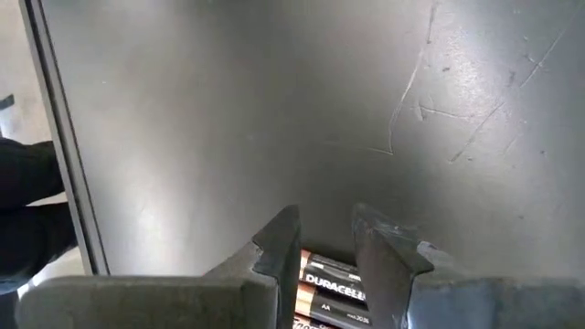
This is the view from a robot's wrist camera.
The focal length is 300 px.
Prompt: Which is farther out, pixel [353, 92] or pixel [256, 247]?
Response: pixel [353, 92]

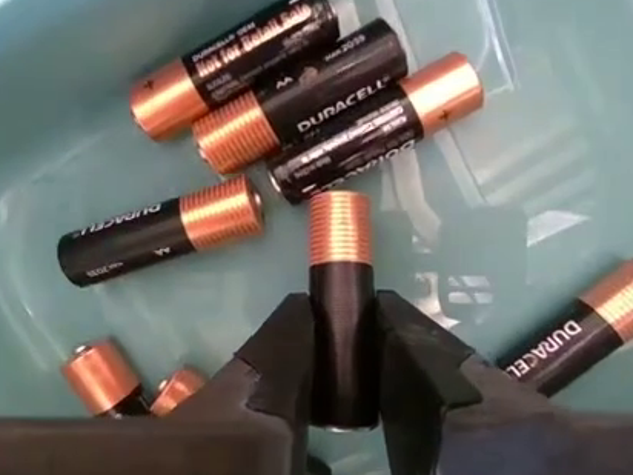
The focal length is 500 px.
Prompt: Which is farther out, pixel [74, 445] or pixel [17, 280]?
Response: pixel [17, 280]

